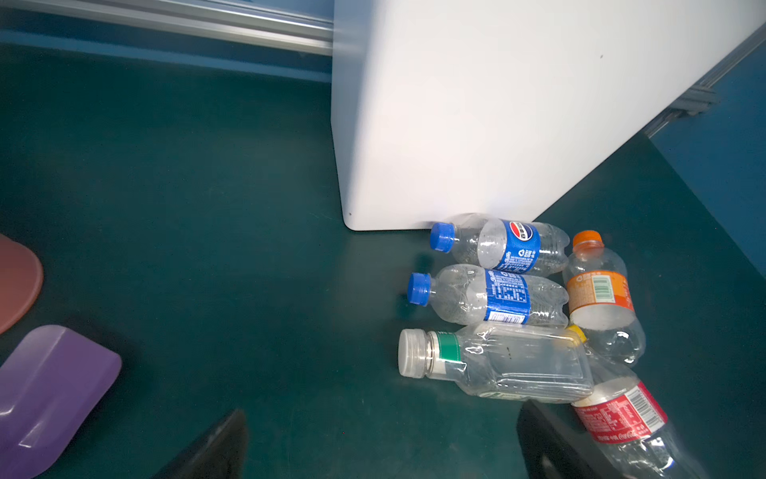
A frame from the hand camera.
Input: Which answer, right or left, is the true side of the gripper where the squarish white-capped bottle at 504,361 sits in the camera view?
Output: right
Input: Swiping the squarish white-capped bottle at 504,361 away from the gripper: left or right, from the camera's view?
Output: right
